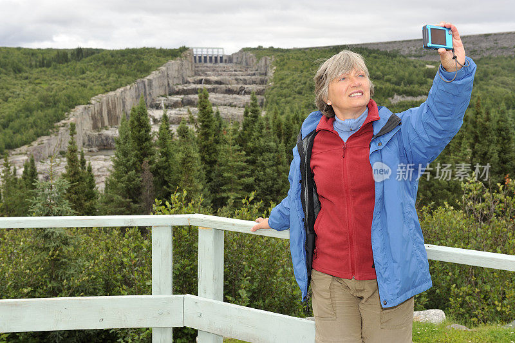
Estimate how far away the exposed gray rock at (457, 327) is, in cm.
496.9
